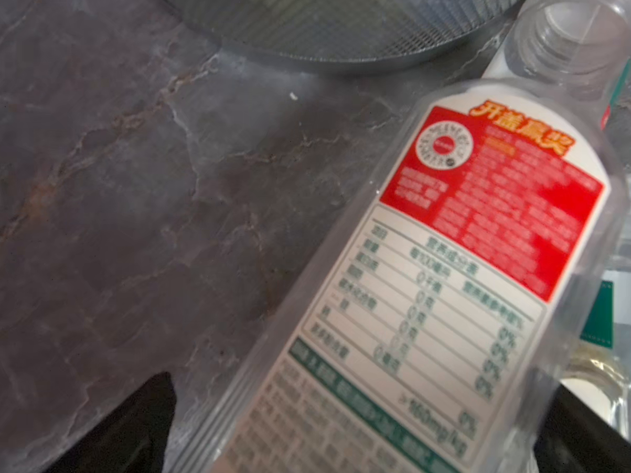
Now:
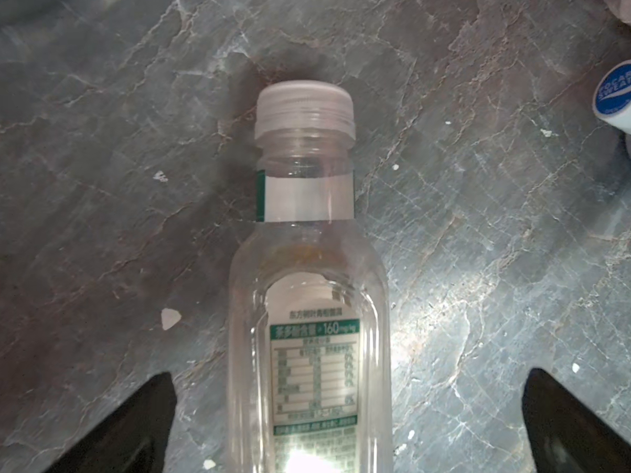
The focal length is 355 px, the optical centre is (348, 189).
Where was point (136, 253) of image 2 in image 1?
hidden
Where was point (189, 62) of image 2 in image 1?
hidden
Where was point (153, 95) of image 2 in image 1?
hidden
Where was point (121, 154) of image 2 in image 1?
hidden
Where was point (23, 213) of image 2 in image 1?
[310, 232]
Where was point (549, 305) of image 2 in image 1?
out of view
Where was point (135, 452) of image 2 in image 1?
on the gripper
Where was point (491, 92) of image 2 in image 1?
out of view
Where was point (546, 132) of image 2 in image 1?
out of view
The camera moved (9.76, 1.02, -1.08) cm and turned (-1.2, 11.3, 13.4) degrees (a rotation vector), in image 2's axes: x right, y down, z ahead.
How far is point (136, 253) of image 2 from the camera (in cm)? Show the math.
Same point in image 1: hidden, so can't triangulate
Depth ≈ 15.7 cm
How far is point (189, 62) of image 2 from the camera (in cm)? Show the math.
Same point in image 1: hidden, so can't triangulate
Depth ≈ 16.7 cm
